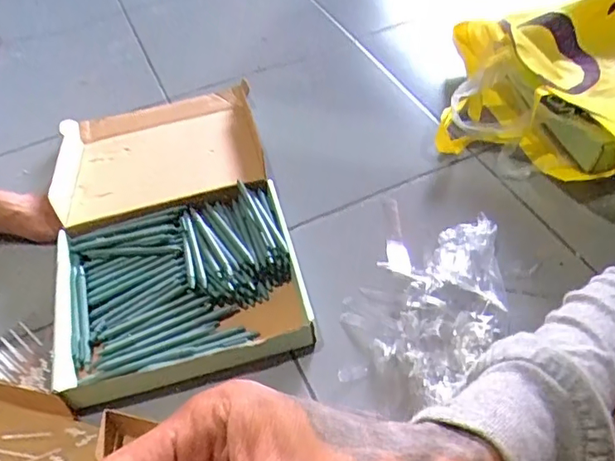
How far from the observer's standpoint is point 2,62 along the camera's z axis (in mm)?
1053

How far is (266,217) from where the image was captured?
0.713 meters

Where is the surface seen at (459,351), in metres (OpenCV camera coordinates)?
(0.174, 0.138, 0.608)

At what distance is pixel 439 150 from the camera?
0.779 metres

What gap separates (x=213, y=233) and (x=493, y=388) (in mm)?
556

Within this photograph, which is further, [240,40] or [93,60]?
[93,60]

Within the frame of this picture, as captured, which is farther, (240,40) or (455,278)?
(240,40)

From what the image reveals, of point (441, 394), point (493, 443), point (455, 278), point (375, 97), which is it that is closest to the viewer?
point (493, 443)

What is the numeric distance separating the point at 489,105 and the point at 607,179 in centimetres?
21.3

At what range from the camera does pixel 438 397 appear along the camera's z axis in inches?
22.62

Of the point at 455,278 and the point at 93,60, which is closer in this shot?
the point at 455,278

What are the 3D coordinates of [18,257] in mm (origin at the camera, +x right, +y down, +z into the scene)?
(-408, 38, 752)

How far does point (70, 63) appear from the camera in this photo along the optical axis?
3.499 feet

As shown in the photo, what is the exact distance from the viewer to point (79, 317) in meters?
0.671

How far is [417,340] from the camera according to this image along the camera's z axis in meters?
0.614

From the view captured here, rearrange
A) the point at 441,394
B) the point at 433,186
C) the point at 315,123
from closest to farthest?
the point at 441,394 → the point at 433,186 → the point at 315,123

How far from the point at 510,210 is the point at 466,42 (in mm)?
259

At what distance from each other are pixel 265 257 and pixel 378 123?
370 mm

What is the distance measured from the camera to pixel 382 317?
64.2 cm

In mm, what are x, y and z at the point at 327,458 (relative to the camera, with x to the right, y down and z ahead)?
(6, 63, 148)

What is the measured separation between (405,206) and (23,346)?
0.535 metres

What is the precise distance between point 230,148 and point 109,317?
0.304 meters

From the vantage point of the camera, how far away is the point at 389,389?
59.4cm
